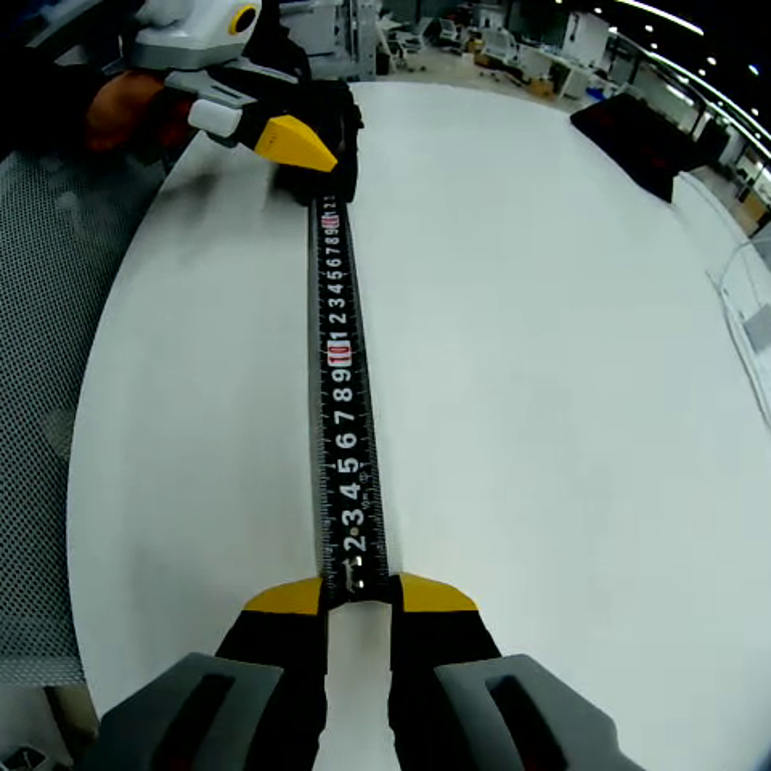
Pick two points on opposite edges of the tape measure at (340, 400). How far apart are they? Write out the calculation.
Real size: about 2.2 cm
Endpoints: (313, 402), (369, 398)
Size in pixels = sqrt((369 - 313)^2 + (402 - 398)^2) = 56 px
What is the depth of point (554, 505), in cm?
13.0
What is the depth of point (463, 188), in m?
0.21
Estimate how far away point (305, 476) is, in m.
0.14
